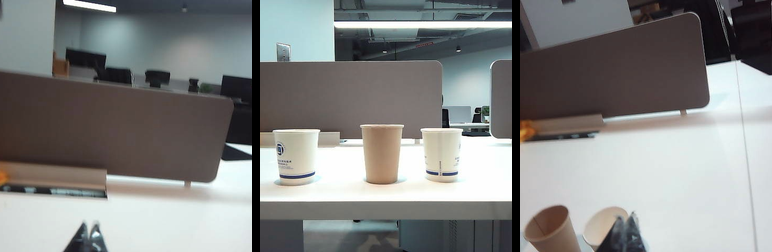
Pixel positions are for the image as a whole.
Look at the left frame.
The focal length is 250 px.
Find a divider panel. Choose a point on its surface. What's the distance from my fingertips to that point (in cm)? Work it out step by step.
Where the fingertips would meet: pixel (89, 234), depth ≈ 9.5 cm
Divider panel: pixel (82, 130), depth ≈ 84.7 cm
Ahead = object depth − fingertip depth = 84.7 − 9.5 = 75.2 cm
Right of the fingertips ≈ -9.8 cm
Down from the fingertips ≈ -4.9 cm
Distance = √(ahead² + right² + down²) = √(75.2² + (-9.8)² + (-4.9)²) = 76.0 cm
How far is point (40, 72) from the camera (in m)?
2.484
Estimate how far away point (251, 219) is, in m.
0.783
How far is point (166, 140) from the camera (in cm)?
89.2
